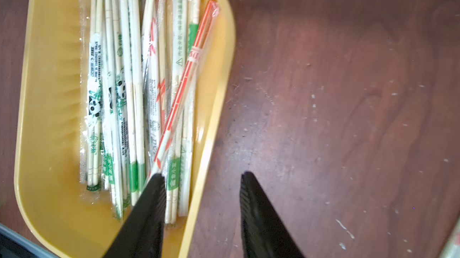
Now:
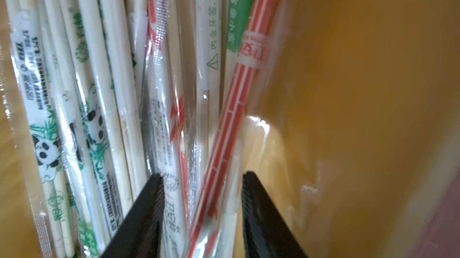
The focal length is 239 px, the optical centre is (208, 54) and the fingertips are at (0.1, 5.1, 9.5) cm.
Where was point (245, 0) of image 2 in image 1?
[193, 32]
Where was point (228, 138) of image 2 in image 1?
[179, 94]
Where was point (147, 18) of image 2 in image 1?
[149, 39]
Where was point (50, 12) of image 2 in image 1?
[107, 34]
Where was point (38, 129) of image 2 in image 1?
[92, 92]
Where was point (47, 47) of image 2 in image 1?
[104, 50]
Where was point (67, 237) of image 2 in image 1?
[95, 167]
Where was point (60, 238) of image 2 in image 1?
[91, 167]
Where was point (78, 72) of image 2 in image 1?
[117, 61]
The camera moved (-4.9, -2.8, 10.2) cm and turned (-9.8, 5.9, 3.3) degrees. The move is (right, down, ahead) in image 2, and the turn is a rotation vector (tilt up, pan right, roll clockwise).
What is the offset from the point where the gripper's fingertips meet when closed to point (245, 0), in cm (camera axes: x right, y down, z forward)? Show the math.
Same point in image 1: (193, 32)
Lens distortion: small
Without the rotation = (193, 32) rotated by (9.8, -5.9, -3.3) degrees = (165, -9)
Parallax in x = 165 − 245 = -80 px
Pixels from centre = 165 − 208 = -43 px
Depth = (focal length × move right − pixels from centre × move ahead) / parallax = (239 × (-4.9) − (-43) × 10.2) / (-80) = (-1171.1 − (-438.6)) / (-80) = -732.5 / (-80) = 9.2 cm
Right of the camera ≈ 1.4 cm
Down from the camera ≈ -1.9 cm
From the fingertips = (right, down, depth) − fingertips = (1.4, -1.9, 9.2) − (0.1, 5.1, 9.5) = (1.3, -7.0, -0.3) cm
Would closing now pinch that exact spot? no
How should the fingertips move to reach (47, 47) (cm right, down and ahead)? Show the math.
Same point in image 1: (104, 50)
Lens distortion: small, but non-square pixels can throw off triangulation
Estimated depth ≈ 10.1 cm
Right of the camera = (x − centre x) × depth / focal length = (47 − 208) × 10.1 / 239 = -6.8 cm
Down from the camera = (y − centre y) × depth / focal length = (47 − 54) × 10.1 / 239 = -0.3 cm
From the fingertips = (right, down, depth) − fingertips = (-6.8, -0.3, 10.1) − (0.1, 5.1, 9.5) = (-6.9, -5.4, 0.6) cm
Would closing now pinch that exact spot? no
